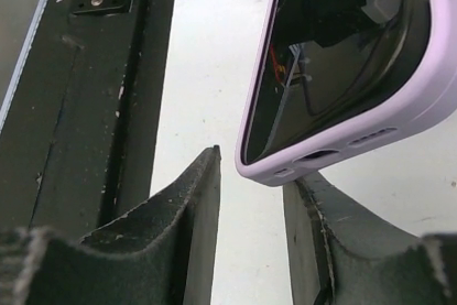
The separation between the fingertips and the lilac case near x=443, y=78 measures 90 mm.
Straight-line range from the fingertips to the phone near x=372, y=42: 77 mm.
